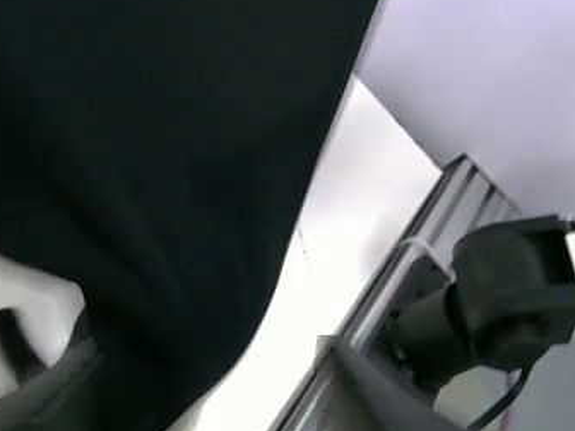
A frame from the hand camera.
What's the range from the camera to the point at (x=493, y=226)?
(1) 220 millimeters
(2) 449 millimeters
2

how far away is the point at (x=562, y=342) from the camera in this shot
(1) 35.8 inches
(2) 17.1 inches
2

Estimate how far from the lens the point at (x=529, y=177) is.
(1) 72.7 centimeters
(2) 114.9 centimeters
1

